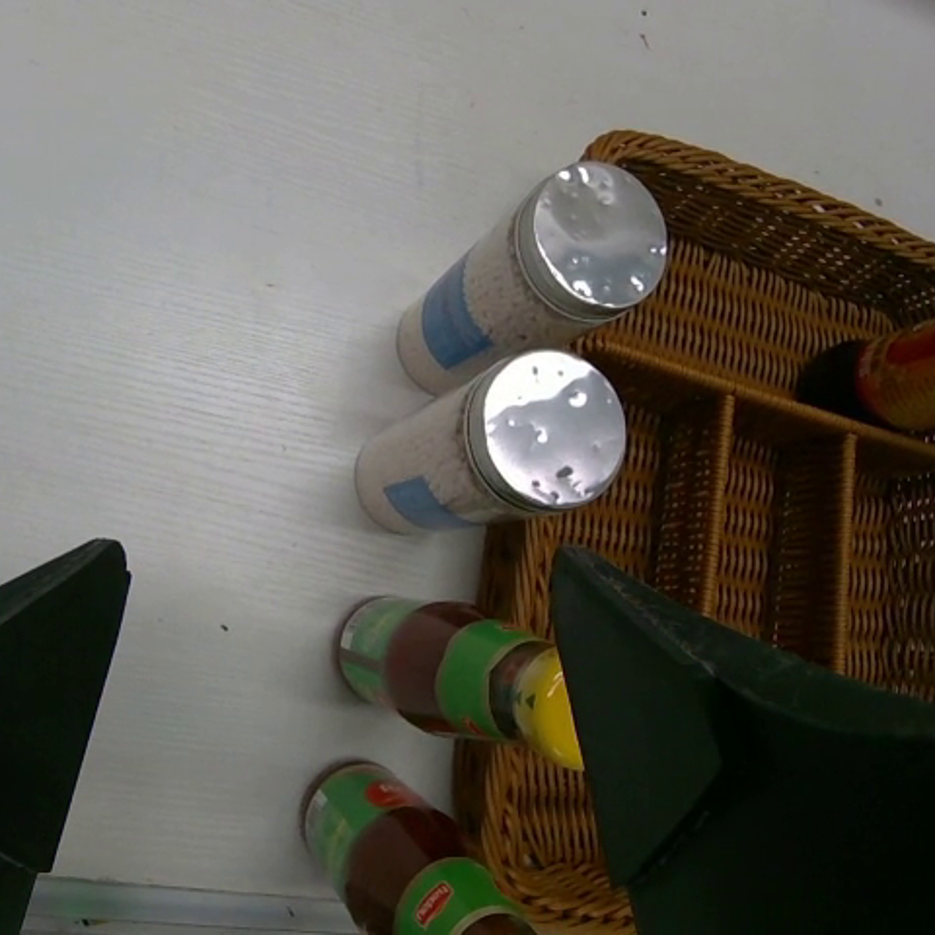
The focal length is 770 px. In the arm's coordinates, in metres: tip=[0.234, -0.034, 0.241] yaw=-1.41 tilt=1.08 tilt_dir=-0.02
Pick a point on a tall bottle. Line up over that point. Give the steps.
Tall bottle: pixel (460, 673)
Spot straight below the gripper: (200, 585)
Error right in the image ≈ 0.069 m
Error up in the image ≈ -0.030 m
Image right, in the arm's axes = (cos(yaw), sin(yaw)) = (cos(-1.41), sin(-1.41)) = (0.160, -0.987)
Image up, in the arm's axes = (-sin(yaw), cos(yaw)) = (0.987, 0.160)
Move = error right × image right + error up × image up = 0.069 × (0.160, -0.987) + (-0.030) × (0.987, 0.160) = (-0.019, -0.073) m
Goal = tip + move = (0.234, -0.034) + (-0.019, -0.073) = (0.215, -0.107) m
Length of the move = √((-0.019)² + (-0.073)²) = 0.075 m
Lined up to begin with (within 0.02 m)? 0.075 ≥ 0.02, so no
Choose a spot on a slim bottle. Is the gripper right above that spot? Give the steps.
Slim bottle: pixel (924, 378)
Spot straight below the gripper: (200, 585)
Error right in the image ≈ 0.357 m
Error up in the image ≈ 0.108 m
Image right, in the arm's axes = (cos(yaw), sin(yaw)) = (cos(-1.41), sin(-1.41)) = (0.160, -0.987)
Image up, in the arm's axes = (-sin(yaw), cos(yaw)) = (0.987, 0.160)
Move = error right × image right + error up × image up = 0.357 × (0.160, -0.987) + 0.108 × (0.987, 0.160) = (0.164, -0.335) m
Goal = tip + move = (0.234, -0.034) + (0.164, -0.335) = (0.398, -0.369) m
Length of the move = √(0.164² + (-0.335)²) = 0.373 m
Lined up (within 0.02 m)? 0.373 ≥ 0.02, so no
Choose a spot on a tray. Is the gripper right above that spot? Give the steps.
Tray: pixel (828, 534)
Spot straight below the gripper: (200, 585)
Error right in the image ≈ 0.333 m
Error up in the image ≈ 0.030 m
Image right, in the arm's axes = (cos(yaw), sin(yaw)) = (cos(-1.41), sin(-1.41)) = (0.160, -0.987)
Image up, in the arm's axes = (-sin(yaw), cos(yaw)) = (0.987, 0.160)
Move = error right × image right + error up × image up = 0.333 × (0.160, -0.987) + 0.030 × (0.987, 0.160) = (0.083, -0.324) m
Goal = tip + move = (0.234, -0.034) + (0.083, -0.324) = (0.317, -0.358) m
Length of the move = √(0.083² + (-0.324)²) = 0.334 m
Lined up (within 0.02 m)? 0.334 ≥ 0.02, so no
